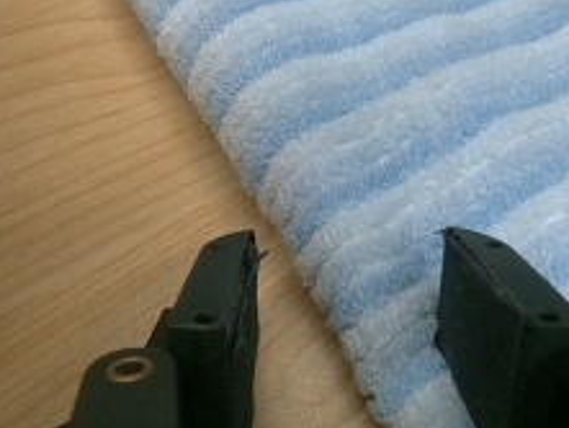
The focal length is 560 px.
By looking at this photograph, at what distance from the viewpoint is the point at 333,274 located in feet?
0.327

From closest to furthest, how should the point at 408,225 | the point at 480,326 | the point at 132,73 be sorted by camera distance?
the point at 480,326 < the point at 408,225 < the point at 132,73

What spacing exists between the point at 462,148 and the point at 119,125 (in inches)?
3.31

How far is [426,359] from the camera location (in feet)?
0.293

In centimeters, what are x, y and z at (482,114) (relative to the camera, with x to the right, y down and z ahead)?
(4.2, -2.1, 11.8)

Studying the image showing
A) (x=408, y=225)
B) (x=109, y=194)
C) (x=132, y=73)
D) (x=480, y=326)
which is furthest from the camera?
(x=132, y=73)

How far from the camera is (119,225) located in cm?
12.6

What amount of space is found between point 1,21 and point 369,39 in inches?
4.21

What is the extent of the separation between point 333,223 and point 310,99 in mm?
29

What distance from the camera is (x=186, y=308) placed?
74 millimetres

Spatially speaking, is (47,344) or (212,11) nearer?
(47,344)

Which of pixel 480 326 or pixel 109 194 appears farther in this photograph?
pixel 109 194

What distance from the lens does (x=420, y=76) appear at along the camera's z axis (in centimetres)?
12.4

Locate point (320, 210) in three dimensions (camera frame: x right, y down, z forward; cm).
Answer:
(0.6, -0.1, 9.9)

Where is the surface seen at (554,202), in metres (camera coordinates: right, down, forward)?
(0.051, -0.002, 0.105)

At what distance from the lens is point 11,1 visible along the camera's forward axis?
0.558ft

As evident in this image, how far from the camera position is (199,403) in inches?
2.80

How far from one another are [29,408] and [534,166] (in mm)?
108

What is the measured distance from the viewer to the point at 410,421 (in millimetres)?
94

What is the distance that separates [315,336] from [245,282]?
0.033 meters

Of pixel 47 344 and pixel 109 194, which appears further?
pixel 109 194

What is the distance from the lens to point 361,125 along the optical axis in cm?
11.1

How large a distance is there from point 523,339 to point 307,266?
0.045 meters
